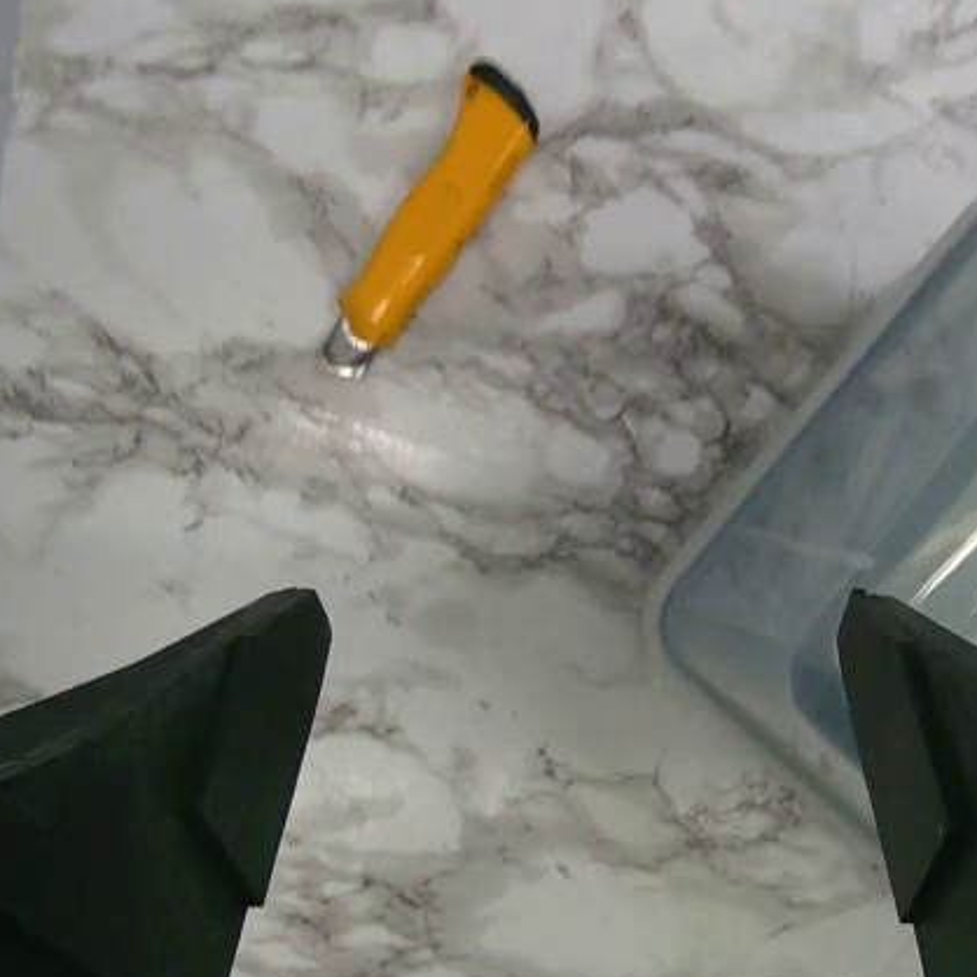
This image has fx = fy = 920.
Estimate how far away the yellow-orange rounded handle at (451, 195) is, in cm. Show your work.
Actual size: about 12.3 cm
Edge pixels: (367, 345), (514, 85)
Size in pixels = sqrt((514 - 367)^2 + (345 - 85)^2) = 299 px
Distance from the camera = focal length * actual size / size in pixels = 920 * 12.3 / 299 = 37.8 cm
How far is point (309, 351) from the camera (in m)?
0.387
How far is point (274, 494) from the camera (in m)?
0.386
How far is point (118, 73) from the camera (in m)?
0.372
